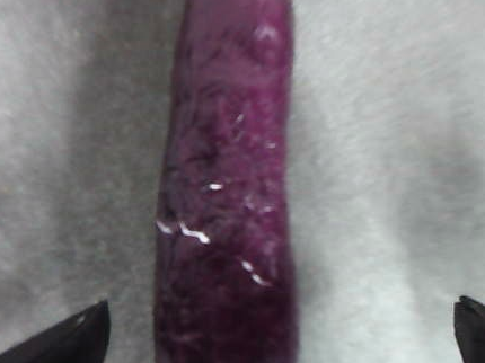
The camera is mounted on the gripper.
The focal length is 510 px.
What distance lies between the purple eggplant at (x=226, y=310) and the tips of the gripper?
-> 0.017 m
